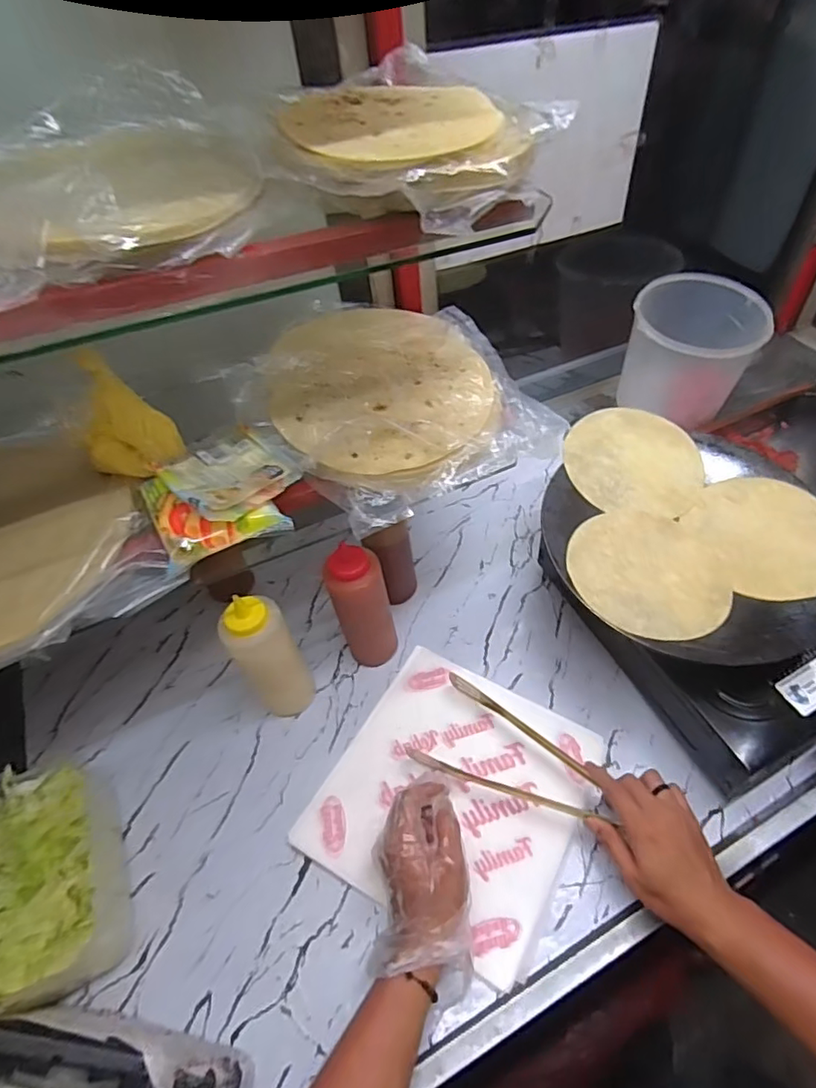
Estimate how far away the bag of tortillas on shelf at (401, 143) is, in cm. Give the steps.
Edges: (281, 96), (524, 184)
True size ≈ 18.5 cm
Apparent size = sqrt((524 - 281)^2 + (184 - 96)^2) = 258 px
Focal length ≈ 560 px
Distance from the camera = focal length * true size / apparent size = 560 * 18.5 / 258 = 40.2 cm
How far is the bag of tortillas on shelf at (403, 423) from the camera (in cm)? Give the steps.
Edges: (242, 392), (565, 430)
True size ≈ 34.3 cm
Apparent size = sqrt((565 - 242)^2 + (430 - 392)^2) = 325 px
Distance from the camera = focal length * true size / apparent size = 560 * 34.3 / 325 = 59.1 cm
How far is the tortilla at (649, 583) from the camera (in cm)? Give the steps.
Edges: (568, 575), (728, 575)
True size ≈ 17.9 cm
Apparent size = 728 - 568 = 160 px
Distance from the camera = focal length * true size / apparent size = 560 * 17.9 / 160 = 62.6 cm
